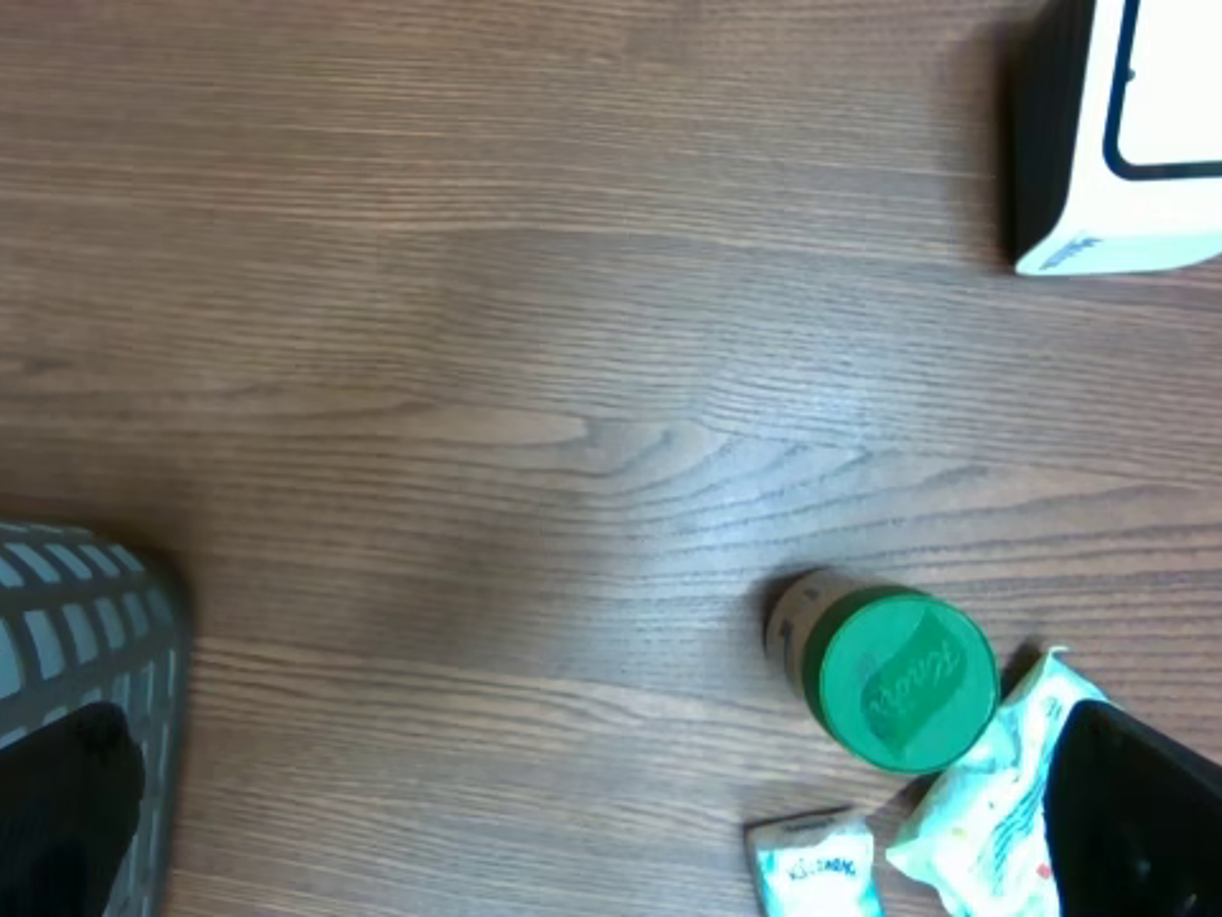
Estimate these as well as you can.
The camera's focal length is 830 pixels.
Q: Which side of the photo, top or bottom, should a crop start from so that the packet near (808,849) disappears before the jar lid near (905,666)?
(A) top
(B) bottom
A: (B) bottom
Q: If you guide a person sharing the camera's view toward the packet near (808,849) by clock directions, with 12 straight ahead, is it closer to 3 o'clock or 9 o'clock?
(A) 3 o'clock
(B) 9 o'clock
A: (A) 3 o'clock
